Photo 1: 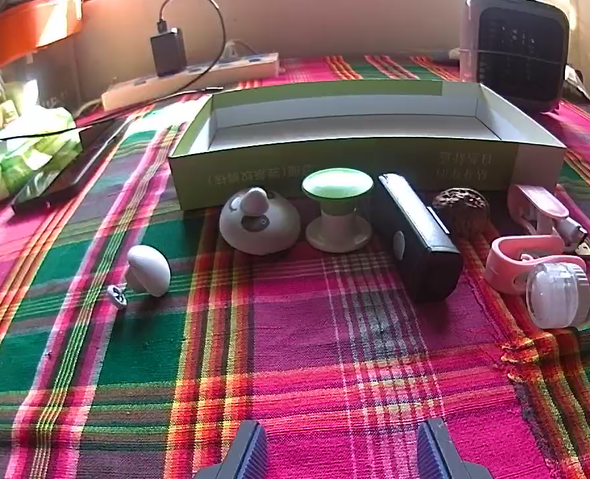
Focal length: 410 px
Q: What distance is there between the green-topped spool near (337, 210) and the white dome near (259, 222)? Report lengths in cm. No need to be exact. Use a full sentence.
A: The straight-line distance between the green-topped spool near (337, 210) and the white dome near (259, 222) is 4 centimetres.
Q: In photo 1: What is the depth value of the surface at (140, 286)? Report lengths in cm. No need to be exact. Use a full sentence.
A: Along the camera's viewing axis, the surface at (140, 286) is 17 centimetres out.
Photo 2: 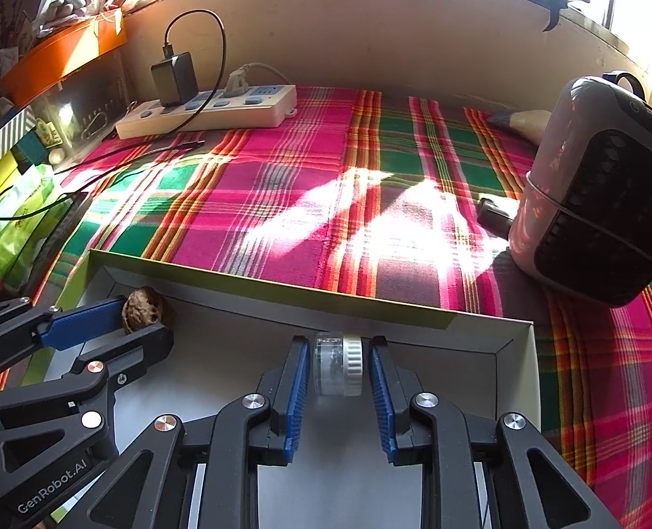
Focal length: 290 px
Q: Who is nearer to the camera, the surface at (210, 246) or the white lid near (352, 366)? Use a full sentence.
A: Between the surface at (210, 246) and the white lid near (352, 366), the one closer to the camera is the white lid near (352, 366).
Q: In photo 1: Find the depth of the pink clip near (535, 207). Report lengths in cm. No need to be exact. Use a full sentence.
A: Relative to the camera, the pink clip near (535, 207) sits at a depth of 19 centimetres.
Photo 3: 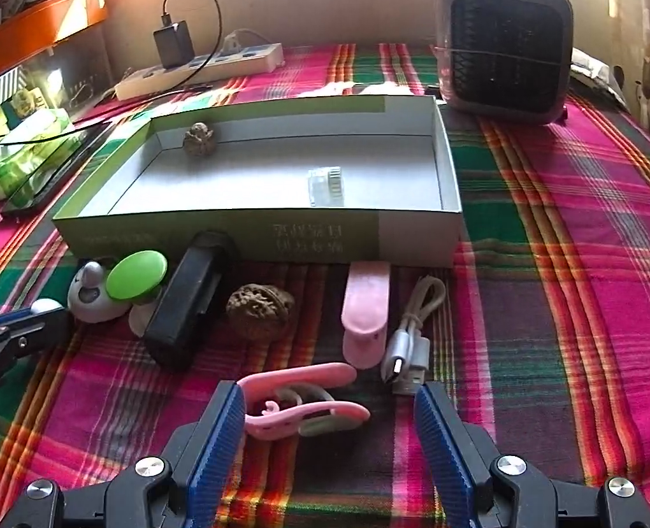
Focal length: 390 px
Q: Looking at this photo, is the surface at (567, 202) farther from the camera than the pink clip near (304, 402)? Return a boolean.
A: True
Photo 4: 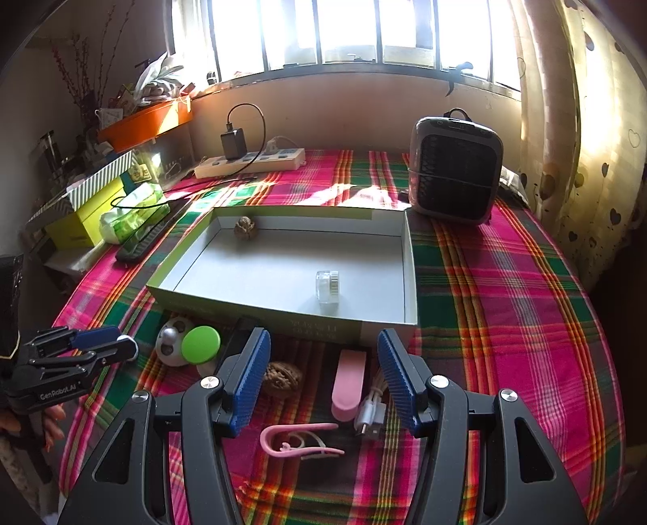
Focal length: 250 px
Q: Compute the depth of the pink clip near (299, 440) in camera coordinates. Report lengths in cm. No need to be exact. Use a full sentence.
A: The camera depth at the pink clip near (299, 440) is 13 centimetres.
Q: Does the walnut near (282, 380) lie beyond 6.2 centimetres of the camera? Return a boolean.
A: True
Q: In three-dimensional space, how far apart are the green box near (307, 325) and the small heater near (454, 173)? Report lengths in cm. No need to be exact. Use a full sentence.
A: The 3D distance between the green box near (307, 325) and the small heater near (454, 173) comes to 23 centimetres.
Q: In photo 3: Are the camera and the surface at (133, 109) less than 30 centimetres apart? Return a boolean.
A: False
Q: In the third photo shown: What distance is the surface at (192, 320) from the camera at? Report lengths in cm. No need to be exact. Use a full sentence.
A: The surface at (192, 320) sits 16 centimetres from the camera.
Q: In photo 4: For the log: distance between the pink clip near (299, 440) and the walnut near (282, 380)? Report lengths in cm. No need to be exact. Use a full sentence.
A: The walnut near (282, 380) lies at a distance from the pink clip near (299, 440) of about 4 centimetres.
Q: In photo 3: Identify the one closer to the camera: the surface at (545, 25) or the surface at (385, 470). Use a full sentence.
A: Between the surface at (545, 25) and the surface at (385, 470), the one that comes first in depth is the surface at (385, 470).
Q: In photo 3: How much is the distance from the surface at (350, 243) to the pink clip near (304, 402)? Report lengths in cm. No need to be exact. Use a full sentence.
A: The distance from the surface at (350, 243) to the pink clip near (304, 402) is 8 centimetres.
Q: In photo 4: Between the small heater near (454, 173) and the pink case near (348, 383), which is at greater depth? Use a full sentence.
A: Ranking the small heater near (454, 173) and the pink case near (348, 383) by depth, the farther comes out as the small heater.
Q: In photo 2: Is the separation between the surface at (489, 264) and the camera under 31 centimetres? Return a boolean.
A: True
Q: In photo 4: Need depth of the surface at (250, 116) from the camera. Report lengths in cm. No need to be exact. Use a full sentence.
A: Measured from the camera, the surface at (250, 116) is 54 centimetres away.
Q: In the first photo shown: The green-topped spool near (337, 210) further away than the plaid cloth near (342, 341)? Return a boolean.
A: True
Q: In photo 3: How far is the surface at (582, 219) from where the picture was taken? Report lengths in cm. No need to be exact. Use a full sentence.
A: The range from the camera to the surface at (582, 219) is 21 centimetres.
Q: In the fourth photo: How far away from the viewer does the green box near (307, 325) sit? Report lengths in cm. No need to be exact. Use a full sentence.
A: The green box near (307, 325) has a depth from the camera of 18 centimetres.
